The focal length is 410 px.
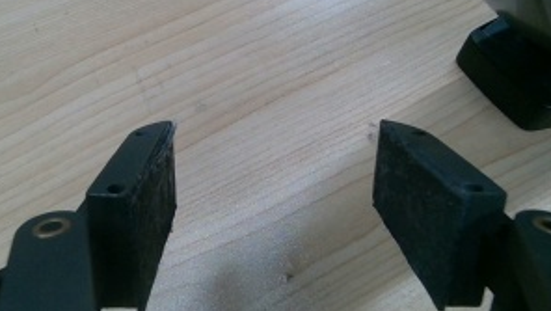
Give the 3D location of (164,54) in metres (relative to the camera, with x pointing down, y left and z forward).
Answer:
(-0.050, 0.056, 0.195)

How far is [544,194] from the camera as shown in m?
0.155

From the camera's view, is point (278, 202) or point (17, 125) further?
point (17, 125)

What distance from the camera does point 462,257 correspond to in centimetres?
7.7

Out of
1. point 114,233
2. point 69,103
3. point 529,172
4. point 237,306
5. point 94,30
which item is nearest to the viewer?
point 114,233

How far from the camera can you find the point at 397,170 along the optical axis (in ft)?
0.315

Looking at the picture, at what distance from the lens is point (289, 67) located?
0.617 feet

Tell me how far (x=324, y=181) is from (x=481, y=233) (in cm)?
8.6

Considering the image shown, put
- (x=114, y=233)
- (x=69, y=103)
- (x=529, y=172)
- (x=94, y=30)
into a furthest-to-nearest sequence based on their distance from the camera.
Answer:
(x=94, y=30) > (x=69, y=103) > (x=529, y=172) > (x=114, y=233)

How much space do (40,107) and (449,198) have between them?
18.2 cm

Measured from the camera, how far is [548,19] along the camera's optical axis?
10.5cm

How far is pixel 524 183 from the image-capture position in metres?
0.157

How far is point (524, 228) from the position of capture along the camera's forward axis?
7.0 centimetres

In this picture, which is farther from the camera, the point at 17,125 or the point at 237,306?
the point at 17,125

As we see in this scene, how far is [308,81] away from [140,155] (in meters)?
0.114

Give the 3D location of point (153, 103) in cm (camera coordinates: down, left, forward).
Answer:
(-2.4, 5.6, 18.1)

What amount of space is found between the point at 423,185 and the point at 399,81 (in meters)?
0.107

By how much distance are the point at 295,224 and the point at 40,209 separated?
0.103m

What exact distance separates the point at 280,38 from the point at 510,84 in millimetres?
99

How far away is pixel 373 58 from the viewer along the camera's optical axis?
18.9 cm

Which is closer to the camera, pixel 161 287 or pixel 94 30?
pixel 161 287

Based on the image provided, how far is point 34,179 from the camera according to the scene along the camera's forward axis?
16.4 cm

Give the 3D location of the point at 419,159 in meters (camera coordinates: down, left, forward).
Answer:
(0.001, -0.030, 0.088)
